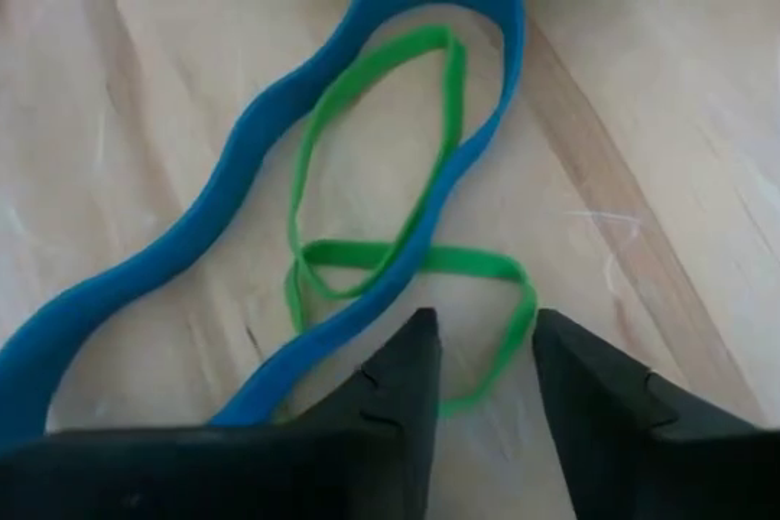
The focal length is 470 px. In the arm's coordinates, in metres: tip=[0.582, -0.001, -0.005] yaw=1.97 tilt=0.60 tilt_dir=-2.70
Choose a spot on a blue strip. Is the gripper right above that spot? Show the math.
Blue strip: pixel (38, 353)
Spot straight below the gripper: (496, 339)
Gap right in the picture ≈ -0.099 m
Gap up in the picture ≈ -0.004 m
Picture right, in the arm's axes = (cos(yaw), sin(yaw)) = (cos(1.97), sin(1.97)) = (-0.389, 0.921)
Picture up, in the arm's axes = (-sin(yaw), cos(yaw)) = (-0.921, -0.389)
Move = gap right × picture right + gap up × picture up = -0.099 × (-0.389, 0.921) + (-0.004) × (-0.921, -0.389) = (0.042, -0.090) m
Target = tip + move = (0.582, -0.001) + (0.042, -0.090) = (0.624, -0.091) m
Distance to move = √(0.042² + (-0.090)²) = 0.099 m
Lined up (within 0.02 m)? 0.099 ≥ 0.02, so no
